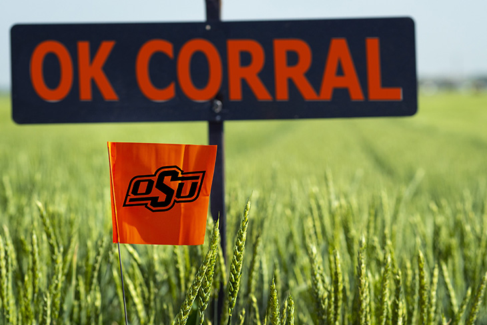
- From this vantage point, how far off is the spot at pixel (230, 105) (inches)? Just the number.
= 32.6
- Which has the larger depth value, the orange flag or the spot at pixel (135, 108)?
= spot at pixel (135, 108)
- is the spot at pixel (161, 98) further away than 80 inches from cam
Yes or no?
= No.
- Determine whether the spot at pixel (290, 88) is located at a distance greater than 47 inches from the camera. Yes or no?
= No.
